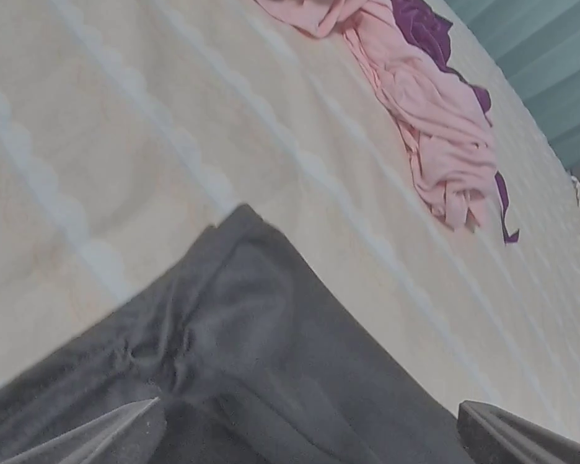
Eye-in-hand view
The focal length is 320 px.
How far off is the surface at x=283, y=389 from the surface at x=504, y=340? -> Roughly 28.4 cm.
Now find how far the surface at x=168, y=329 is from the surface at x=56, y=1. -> About 24.9 cm, straight-line.
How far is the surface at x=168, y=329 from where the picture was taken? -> 13.4 cm from the camera.
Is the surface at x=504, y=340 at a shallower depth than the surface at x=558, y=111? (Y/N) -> Y
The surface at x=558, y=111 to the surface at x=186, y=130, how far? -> 154.9 cm or so.
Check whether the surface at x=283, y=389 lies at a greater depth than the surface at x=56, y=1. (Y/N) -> N
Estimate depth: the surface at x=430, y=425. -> 19.7 cm from the camera.
